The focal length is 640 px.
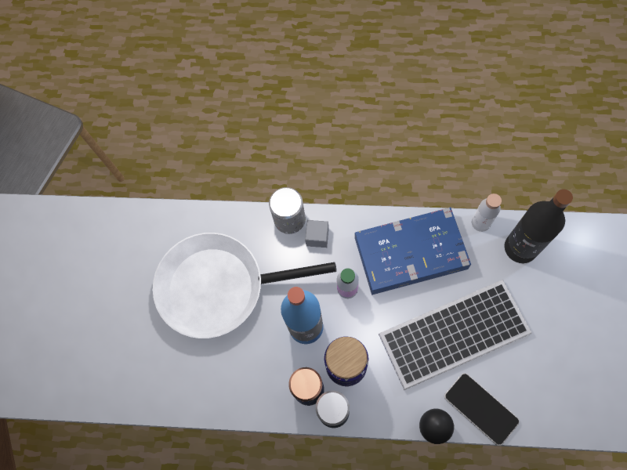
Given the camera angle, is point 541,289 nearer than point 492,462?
Yes

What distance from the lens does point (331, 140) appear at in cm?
259.9

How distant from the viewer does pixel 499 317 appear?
1.38 m

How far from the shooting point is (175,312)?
143.0cm

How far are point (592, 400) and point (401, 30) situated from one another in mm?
1886

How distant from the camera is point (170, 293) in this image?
4.741 feet

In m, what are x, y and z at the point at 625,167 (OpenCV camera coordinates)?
(1.217, -0.265, 2.500)

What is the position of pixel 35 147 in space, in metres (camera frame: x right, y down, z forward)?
(-0.926, -0.291, 2.132)

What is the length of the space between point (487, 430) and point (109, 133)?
1985 mm

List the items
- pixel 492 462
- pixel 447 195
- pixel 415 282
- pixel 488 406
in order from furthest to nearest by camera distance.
pixel 447 195
pixel 492 462
pixel 415 282
pixel 488 406

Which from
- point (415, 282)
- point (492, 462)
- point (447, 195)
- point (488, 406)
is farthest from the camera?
point (447, 195)

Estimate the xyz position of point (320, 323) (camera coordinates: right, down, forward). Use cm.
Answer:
(1.5, 18.3, 131.5)

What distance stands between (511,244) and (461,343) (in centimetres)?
24.2

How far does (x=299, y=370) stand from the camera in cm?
125.9

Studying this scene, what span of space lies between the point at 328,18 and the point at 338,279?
1775 mm

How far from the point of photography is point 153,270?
1.47 metres

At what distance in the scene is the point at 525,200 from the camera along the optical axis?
247.5cm

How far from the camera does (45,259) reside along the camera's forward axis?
1.49 meters

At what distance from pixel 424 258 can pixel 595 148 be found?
1.48 metres

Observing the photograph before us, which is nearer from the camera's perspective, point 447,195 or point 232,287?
point 232,287

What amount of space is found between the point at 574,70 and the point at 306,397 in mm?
2044

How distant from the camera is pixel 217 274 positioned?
4.771ft
